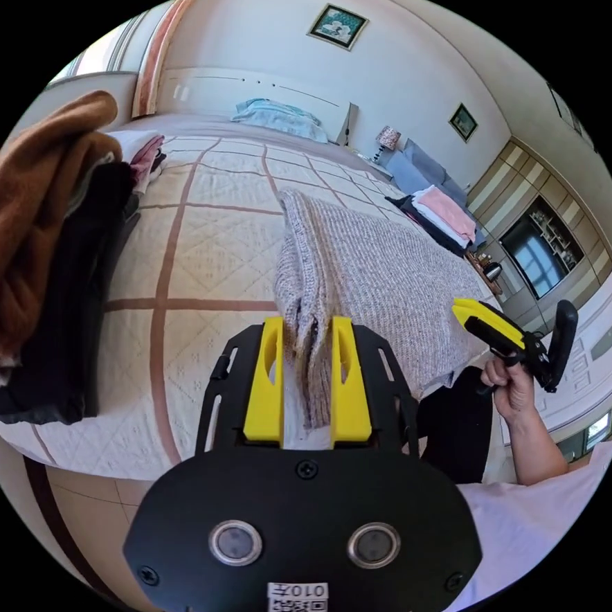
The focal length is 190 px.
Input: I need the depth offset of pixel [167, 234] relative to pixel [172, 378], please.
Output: Behind pixel [172, 378], at a greater camera distance, sits pixel [167, 234], by 3.1 in.
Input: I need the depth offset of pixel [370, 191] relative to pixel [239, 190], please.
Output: Behind pixel [239, 190], at a greater camera distance, sits pixel [370, 191], by 15.6 in.
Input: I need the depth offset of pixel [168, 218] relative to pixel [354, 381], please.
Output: Behind pixel [354, 381], at a greater camera distance, sits pixel [168, 218], by 6.1 in.
